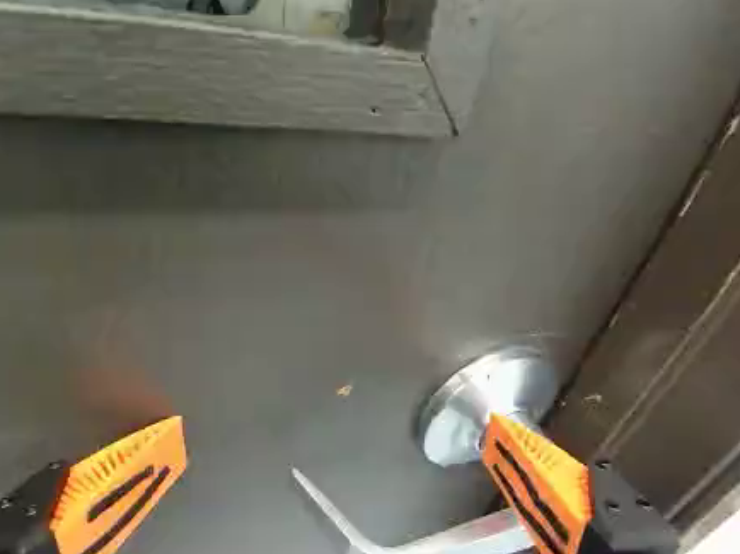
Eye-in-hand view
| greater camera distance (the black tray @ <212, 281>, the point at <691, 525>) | no black tray in view |
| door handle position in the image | <437, 553> |
